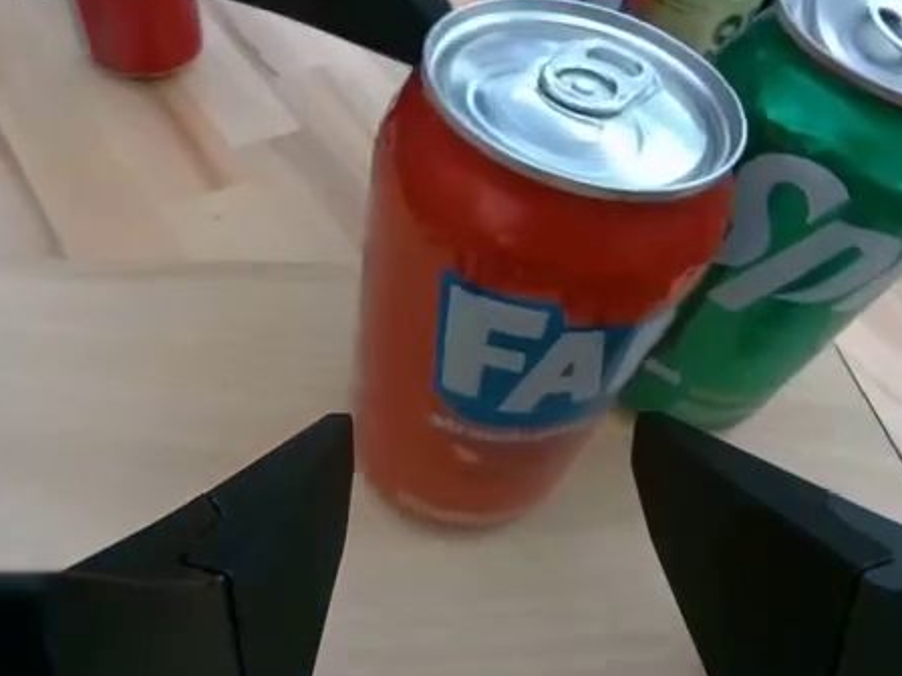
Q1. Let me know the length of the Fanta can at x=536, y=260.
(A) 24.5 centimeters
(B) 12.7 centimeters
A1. B

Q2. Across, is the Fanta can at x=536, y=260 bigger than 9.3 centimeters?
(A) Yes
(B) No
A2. B

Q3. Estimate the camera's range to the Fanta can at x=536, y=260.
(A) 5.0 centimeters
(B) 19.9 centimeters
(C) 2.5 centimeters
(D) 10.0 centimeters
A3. D

